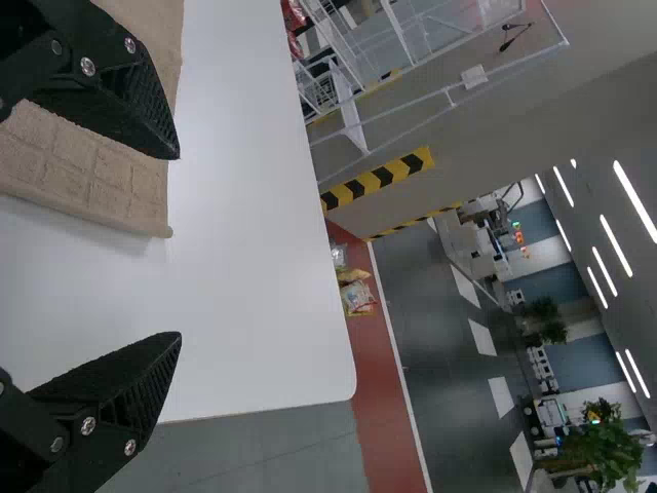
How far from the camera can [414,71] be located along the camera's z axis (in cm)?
250.0

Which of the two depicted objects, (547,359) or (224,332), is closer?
(224,332)

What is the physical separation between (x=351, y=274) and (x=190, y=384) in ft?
6.05

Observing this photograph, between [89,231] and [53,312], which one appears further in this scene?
[89,231]

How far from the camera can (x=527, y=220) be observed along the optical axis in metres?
11.34

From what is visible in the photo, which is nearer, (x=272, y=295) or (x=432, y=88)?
(x=272, y=295)

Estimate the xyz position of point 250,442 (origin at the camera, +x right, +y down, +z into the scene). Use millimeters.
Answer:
(-292, 705, 1427)

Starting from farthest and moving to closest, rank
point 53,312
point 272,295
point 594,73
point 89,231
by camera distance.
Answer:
point 594,73 > point 272,295 > point 89,231 > point 53,312

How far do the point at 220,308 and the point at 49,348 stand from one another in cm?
13.6

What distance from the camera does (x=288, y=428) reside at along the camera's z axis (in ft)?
5.33

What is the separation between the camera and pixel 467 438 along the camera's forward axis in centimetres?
390.6

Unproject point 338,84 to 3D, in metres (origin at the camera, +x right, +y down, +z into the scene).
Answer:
(0.029, -0.923, 2.332)

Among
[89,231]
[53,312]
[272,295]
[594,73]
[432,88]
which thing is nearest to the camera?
[53,312]

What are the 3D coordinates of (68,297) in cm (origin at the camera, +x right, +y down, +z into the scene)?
(-15.2, 3.1, 23.0)

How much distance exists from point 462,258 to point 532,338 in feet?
20.54

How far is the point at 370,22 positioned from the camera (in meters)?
2.79

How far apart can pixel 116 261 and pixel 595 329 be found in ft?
45.26

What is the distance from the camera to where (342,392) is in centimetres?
46.1

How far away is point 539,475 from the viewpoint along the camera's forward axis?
663.4cm

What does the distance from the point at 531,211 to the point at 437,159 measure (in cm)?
1026.8

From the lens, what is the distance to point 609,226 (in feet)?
23.87

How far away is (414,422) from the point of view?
2830mm

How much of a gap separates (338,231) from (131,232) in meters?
2.56
